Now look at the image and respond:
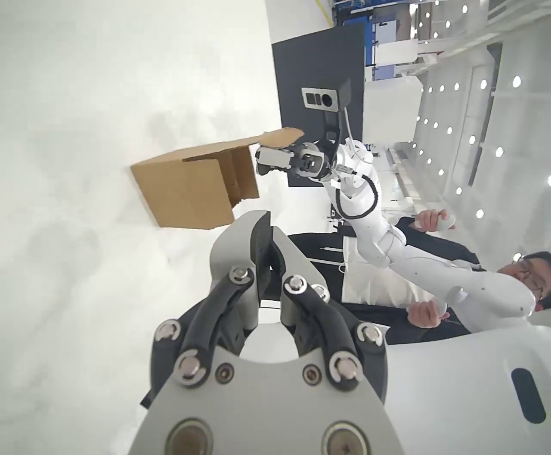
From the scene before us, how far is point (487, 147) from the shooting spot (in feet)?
14.307

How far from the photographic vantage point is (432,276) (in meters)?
0.470

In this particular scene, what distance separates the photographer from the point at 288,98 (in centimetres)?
103.6

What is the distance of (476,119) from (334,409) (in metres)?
7.353

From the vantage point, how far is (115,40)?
0.196 metres

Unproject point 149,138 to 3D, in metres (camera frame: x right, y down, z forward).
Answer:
(-0.146, -0.112, 0.245)

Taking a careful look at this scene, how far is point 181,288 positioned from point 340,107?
34.6cm

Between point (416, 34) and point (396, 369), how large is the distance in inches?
319.91

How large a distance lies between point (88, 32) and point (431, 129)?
7.996 m

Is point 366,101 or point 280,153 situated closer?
point 280,153

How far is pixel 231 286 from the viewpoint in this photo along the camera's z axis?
8.4cm

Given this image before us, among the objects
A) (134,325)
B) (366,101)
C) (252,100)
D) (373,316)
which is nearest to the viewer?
(134,325)

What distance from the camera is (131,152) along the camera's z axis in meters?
0.227

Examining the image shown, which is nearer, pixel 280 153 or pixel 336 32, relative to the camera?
pixel 280 153

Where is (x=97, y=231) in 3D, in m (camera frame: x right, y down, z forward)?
(-0.172, 0.001, 0.199)

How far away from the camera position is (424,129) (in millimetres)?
6095

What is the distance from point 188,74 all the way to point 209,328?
354 millimetres

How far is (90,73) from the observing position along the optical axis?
0.181m

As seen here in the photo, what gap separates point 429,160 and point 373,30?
13.696 ft

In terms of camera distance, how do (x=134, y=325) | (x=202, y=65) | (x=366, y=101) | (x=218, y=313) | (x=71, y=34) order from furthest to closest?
(x=366, y=101), (x=202, y=65), (x=134, y=325), (x=71, y=34), (x=218, y=313)

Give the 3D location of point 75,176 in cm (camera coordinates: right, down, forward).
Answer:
(-17.9, -5.0, 18.0)

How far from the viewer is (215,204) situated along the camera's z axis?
0.211m

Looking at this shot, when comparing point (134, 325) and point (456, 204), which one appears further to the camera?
point (456, 204)
